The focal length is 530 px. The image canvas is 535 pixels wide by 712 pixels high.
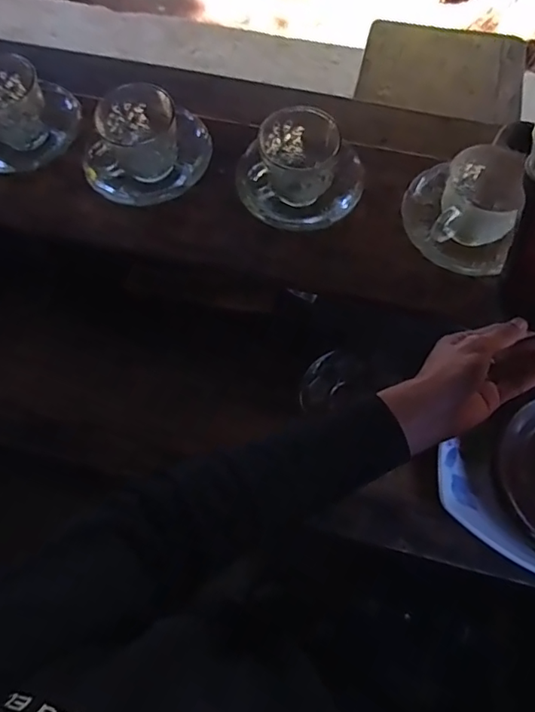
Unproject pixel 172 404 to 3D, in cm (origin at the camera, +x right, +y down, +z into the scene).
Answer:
(-11.3, 5.8, 64.0)

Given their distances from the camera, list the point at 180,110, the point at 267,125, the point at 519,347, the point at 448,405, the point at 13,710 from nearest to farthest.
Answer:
the point at 13,710, the point at 448,405, the point at 519,347, the point at 267,125, the point at 180,110

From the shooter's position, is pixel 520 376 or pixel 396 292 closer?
pixel 520 376

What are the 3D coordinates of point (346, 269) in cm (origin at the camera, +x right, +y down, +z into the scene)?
(8.3, -9.0, 55.4)

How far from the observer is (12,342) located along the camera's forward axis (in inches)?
27.31

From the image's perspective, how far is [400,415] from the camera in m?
0.424

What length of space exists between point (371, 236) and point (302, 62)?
1.802m

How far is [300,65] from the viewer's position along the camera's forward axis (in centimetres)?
206.0

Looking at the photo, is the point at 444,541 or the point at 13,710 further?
the point at 444,541

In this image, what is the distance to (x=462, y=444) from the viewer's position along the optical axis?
2.005 ft

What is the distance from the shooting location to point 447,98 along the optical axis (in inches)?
38.96

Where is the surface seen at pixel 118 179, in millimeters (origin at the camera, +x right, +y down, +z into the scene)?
(-162, -192, 583)

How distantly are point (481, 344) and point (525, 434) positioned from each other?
0.718 ft

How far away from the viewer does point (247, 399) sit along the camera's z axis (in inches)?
25.26

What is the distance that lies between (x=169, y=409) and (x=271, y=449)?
0.805 feet

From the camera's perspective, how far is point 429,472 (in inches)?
23.32

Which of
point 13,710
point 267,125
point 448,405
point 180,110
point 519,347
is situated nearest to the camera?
point 13,710

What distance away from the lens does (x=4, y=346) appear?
0.688m

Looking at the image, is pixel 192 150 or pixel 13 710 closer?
pixel 13 710

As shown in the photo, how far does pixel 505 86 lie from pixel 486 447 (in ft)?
2.489

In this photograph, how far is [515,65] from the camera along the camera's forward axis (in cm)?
101.3

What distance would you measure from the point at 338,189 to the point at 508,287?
0.214 meters

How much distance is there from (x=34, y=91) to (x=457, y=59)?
82.3cm
